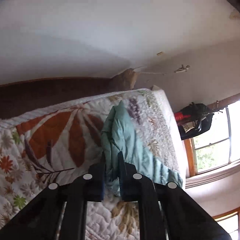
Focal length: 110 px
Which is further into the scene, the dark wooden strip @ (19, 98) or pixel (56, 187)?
the dark wooden strip @ (19, 98)
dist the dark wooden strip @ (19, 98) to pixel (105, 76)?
about 1.051 m
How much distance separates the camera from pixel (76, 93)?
about 1.025 m
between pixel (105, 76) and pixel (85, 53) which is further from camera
pixel (105, 76)
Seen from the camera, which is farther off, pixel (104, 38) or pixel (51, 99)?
pixel (51, 99)
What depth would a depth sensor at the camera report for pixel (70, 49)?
about 0.560 m
